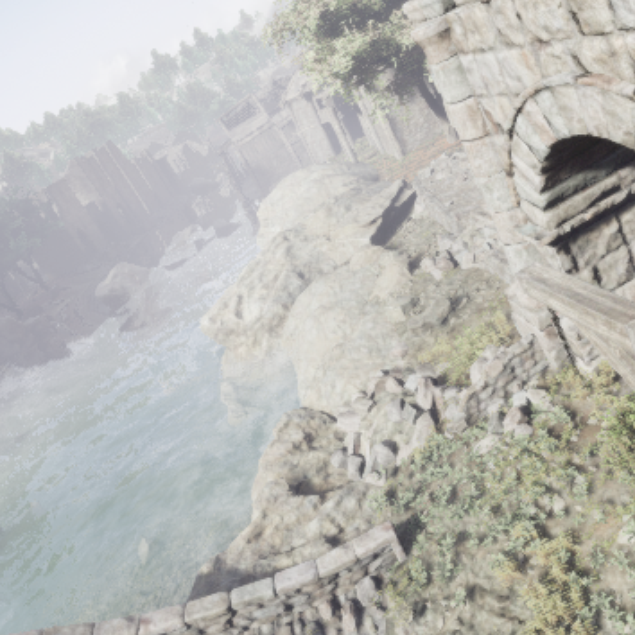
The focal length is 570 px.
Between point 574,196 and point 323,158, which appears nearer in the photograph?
point 574,196

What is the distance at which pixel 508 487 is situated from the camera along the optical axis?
352 inches

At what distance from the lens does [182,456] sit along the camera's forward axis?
68.3 feet

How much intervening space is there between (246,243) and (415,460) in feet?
121

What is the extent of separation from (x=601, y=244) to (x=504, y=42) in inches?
148

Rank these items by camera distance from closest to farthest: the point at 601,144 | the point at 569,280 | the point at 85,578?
the point at 569,280, the point at 601,144, the point at 85,578

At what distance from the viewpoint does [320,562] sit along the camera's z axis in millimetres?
9752

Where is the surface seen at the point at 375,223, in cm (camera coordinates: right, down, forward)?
(223, -367, 2146)

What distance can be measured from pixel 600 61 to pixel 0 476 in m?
29.3

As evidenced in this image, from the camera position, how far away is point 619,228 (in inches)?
345

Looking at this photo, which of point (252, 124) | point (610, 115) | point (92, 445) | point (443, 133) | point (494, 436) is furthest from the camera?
point (252, 124)

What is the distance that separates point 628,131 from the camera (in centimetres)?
542

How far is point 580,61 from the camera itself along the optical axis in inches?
218

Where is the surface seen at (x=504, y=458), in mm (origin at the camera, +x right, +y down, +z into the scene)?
(3033, 2209, 9503)

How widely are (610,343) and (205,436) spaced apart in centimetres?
1932

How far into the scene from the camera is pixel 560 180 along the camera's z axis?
25.9 feet

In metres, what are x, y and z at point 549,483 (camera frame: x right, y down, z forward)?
(3.38, 2.35, 8.59)

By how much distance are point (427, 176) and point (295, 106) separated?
26.3 m

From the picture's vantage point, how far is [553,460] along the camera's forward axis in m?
8.82

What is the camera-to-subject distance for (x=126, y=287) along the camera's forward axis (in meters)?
45.4

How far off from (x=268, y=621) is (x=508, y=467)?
181 inches

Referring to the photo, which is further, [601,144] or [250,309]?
[250,309]

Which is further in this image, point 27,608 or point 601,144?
point 27,608
